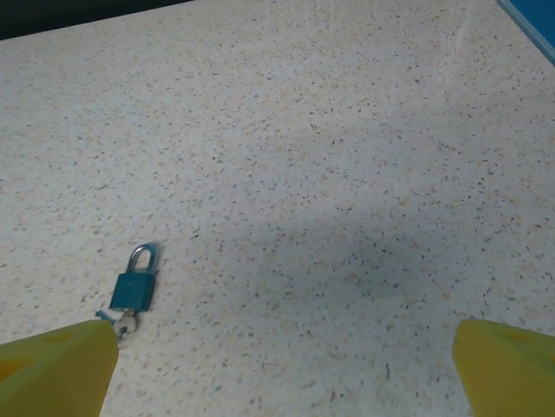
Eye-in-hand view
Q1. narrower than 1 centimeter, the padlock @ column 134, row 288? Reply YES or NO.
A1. NO

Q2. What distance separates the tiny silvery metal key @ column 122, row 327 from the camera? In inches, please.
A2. About 8.6 inches

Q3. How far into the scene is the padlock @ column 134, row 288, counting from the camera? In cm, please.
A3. About 22.3 centimeters

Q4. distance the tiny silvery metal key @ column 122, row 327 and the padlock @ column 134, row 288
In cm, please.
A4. About 2.6 centimeters

